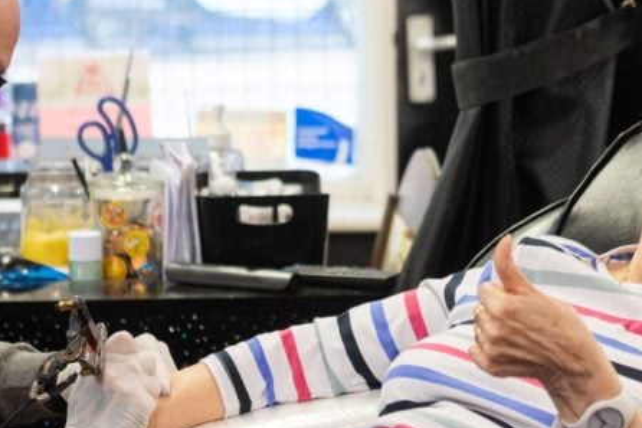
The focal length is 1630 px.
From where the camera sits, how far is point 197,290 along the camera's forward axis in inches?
98.7

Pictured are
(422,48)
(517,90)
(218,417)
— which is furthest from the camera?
(422,48)

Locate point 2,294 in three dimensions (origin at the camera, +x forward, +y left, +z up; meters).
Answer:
(2.49, 0.49, -0.12)

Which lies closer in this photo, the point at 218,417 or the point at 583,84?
the point at 218,417

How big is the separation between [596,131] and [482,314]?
1112 millimetres

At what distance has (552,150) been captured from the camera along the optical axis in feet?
8.42

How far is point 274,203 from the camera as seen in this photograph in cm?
268

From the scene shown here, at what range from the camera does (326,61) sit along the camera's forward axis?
4.07 meters

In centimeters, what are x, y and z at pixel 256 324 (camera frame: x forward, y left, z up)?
(248, 10, -17)

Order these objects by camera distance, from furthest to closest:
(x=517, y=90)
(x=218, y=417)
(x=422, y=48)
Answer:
(x=422, y=48) → (x=517, y=90) → (x=218, y=417)

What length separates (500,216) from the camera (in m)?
2.57

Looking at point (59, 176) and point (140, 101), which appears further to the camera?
point (140, 101)

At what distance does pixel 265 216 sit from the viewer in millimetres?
2660

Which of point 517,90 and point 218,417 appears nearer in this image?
point 218,417

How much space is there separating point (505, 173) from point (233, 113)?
4.86ft

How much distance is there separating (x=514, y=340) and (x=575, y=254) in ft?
1.84

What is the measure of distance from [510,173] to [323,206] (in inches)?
13.4

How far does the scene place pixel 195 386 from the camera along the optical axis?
6.62ft

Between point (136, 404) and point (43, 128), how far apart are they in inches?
83.6

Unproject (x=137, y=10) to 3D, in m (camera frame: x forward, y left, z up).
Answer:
(4.02, 0.45, 0.50)

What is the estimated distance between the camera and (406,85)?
392 centimetres

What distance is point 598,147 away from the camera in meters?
2.53

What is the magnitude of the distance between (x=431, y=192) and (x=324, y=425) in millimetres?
953
